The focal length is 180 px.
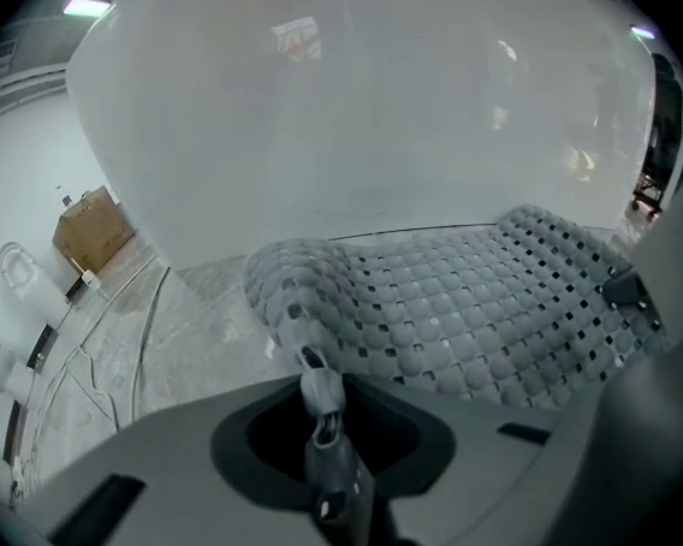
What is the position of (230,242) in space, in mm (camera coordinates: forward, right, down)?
(309, -211, -61)

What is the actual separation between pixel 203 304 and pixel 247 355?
145mm

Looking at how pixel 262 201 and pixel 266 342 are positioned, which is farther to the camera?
pixel 262 201

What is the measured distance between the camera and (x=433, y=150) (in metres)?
0.210

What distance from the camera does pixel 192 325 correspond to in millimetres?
219

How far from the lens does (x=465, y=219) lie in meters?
0.277

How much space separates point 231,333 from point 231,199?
209mm

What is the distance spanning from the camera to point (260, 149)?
20.8 centimetres

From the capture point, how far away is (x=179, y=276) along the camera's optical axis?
0.334 meters

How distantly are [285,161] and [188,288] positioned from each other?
0.984 feet

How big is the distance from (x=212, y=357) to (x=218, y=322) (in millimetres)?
53

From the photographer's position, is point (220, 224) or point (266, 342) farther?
point (220, 224)

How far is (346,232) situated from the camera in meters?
0.302

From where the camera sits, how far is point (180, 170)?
20.8cm

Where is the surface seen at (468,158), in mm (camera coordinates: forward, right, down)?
(210, 182, -167)

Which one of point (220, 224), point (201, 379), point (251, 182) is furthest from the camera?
point (220, 224)

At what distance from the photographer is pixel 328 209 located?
27.4 centimetres
